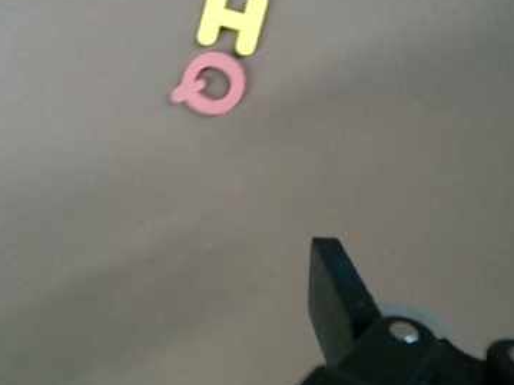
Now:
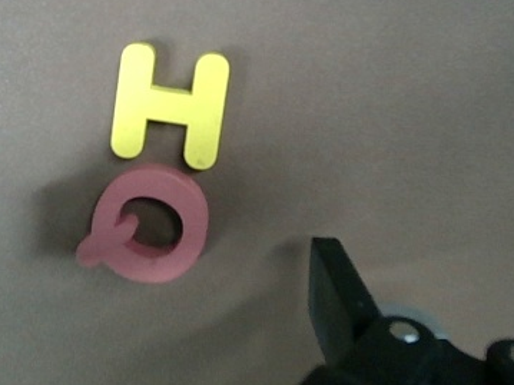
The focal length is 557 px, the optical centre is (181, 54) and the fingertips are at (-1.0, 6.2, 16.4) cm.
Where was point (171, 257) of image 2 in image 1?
[223, 101]
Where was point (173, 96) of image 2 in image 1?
[234, 14]
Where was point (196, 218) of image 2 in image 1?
[239, 81]
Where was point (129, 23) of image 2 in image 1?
out of view
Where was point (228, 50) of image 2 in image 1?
out of view
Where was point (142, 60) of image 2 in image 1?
out of view
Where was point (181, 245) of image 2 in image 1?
[229, 95]
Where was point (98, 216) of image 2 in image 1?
[185, 76]
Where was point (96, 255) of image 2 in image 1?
[181, 96]
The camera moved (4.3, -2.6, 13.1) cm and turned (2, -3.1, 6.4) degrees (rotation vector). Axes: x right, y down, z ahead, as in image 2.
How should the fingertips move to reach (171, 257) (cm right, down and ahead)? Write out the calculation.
Match in image 1: (223, 101)
Lens distortion: small
With the camera's turn undone = (223, 101) rotated by (-2, 3.1, -6.4) degrees = (260, 114)
Shift in y = 114 - 257 = -143 px
Pixels from centre = 114 - 54 = 60 px
Depth = (focal length * move down - pixels from centre * move ahead) / shift = (557 * (-2.6) - 60 * 13.1) / (-143) = (-1448.2 - 786) / (-143) = -2234.2 / (-143) = 15.6 cm
Right of the camera = (x - centre x) * depth / focal length = (171 - 181) * 15.6 / 557 = -0.3 cm
Down from the camera = (y - centre y) * depth / focal length = (257 - 54) * 15.6 / 557 = 5.7 cm
From the fingertips = (right, down, depth) - fingertips = (-0.3, 5.7, 15.6) - (-1.0, 6.2, 16.4) = (0.7, -0.5, -0.8) cm
Would closing now pinch that exact spot? yes
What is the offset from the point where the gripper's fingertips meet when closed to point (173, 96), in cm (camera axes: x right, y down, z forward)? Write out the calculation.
Match in image 1: (234, 14)
Lens distortion: small
With the camera's turn undone = (234, 14) rotated by (-2, 3.1, -6.4) degrees = (261, 26)
Shift in x = 261 - 173 = 88 px
Pixels from centre = 261 - 181 = 80 px
Depth = (focal length * move right - pixels from centre * move ahead) / shift = (557 * 4.3 - 80 * 13.1) / 88 = (2395.1 - 1048) / 88 = 1347.1 / 88 = 15.3 cm
Right of the camera = (x - centre x) * depth / focal length = (173 - 181) * 15.3 / 557 = -0.2 cm
Down from the camera = (y - centre y) * depth / focal length = (96 - 54) * 15.3 / 557 = 1.2 cm
From the fingertips = (right, down, depth) - fingertips = (-0.2, 1.2, 15.3) - (-1.0, 6.2, 16.4) = (0.8, -5.0, -1.1) cm
Would closing now pinch that exact spot? no
